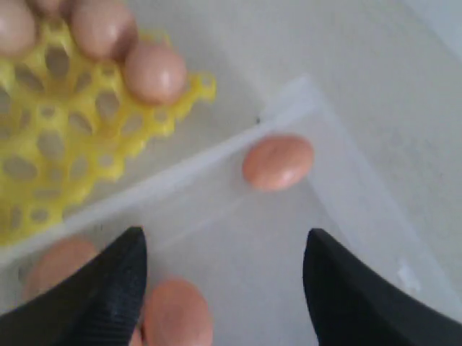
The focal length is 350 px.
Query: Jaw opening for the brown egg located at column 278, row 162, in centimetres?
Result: 5.0 cm.
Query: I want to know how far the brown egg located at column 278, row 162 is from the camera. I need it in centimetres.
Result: 25.2 cm.
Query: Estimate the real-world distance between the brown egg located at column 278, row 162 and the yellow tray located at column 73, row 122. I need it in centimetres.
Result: 14.3 cm.
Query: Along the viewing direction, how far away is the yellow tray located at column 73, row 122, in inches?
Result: 9.5 in.
